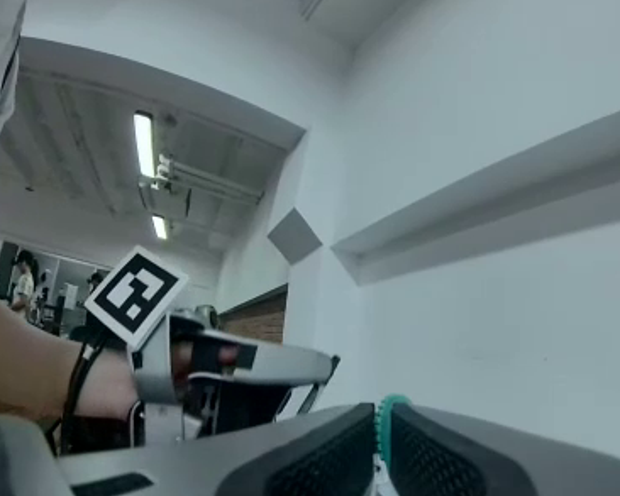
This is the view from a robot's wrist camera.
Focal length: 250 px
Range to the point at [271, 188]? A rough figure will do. approximately 3.0 m
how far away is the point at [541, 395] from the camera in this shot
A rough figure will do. approximately 0.3 m
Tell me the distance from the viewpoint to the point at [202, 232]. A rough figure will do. approximately 5.5 m
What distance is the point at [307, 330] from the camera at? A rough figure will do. approximately 1.1 m
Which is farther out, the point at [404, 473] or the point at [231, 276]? the point at [231, 276]
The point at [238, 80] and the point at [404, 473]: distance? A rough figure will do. approximately 1.6 m
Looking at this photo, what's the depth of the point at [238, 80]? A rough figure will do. approximately 1.3 m
